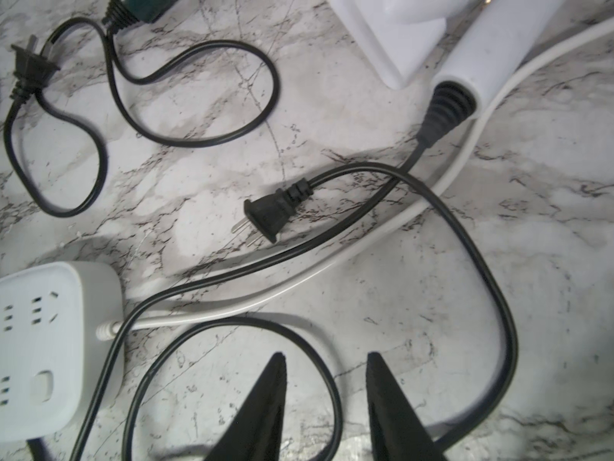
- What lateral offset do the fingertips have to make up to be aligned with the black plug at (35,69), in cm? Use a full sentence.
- Taken left-right from the claw, the black plug at (35,69) is located 27.3 centimetres left.
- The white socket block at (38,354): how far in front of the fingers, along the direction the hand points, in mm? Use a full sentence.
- Ignoring sideways offset, the white socket block at (38,354) is ahead of the fingertips along the gripper's pointing direction by 47 millimetres.
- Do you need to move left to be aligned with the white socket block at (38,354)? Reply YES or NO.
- YES
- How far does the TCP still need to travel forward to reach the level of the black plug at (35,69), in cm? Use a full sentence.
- Along the gripper's pointing direction, the black plug at (35,69) lies ahead of the fingertips by 20.8 centimetres.
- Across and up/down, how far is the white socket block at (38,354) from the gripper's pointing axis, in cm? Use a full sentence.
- The sideways and vertical offset from the gripper's axis to the white socket block at (38,354) is 18.3 centimetres left and 5.3 centimetres down.
